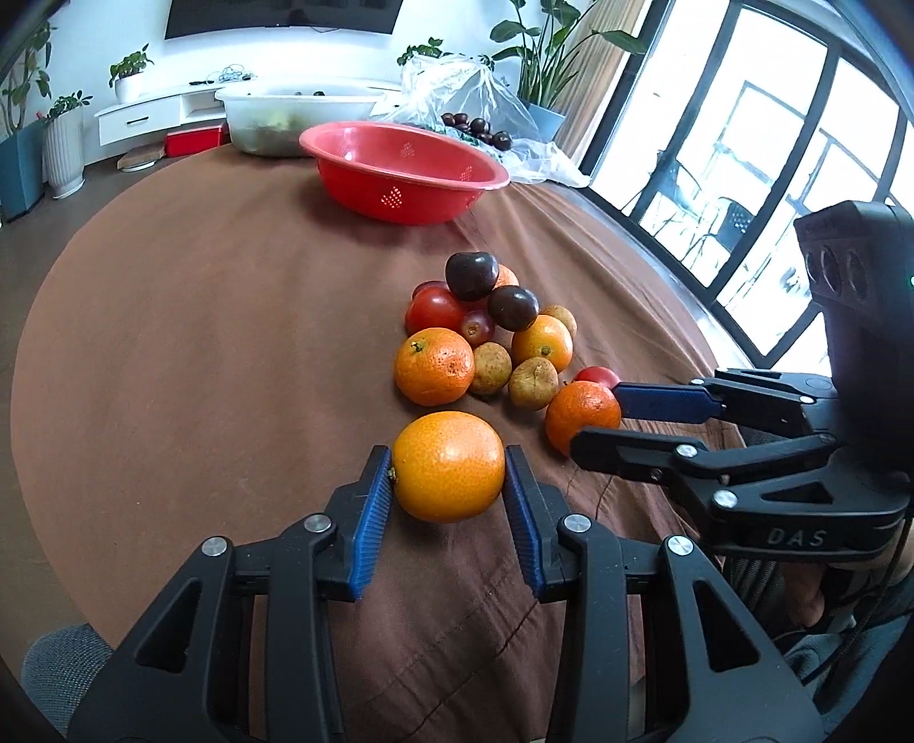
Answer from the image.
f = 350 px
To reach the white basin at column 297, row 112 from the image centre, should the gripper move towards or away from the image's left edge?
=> towards
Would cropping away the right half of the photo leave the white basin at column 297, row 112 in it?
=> yes
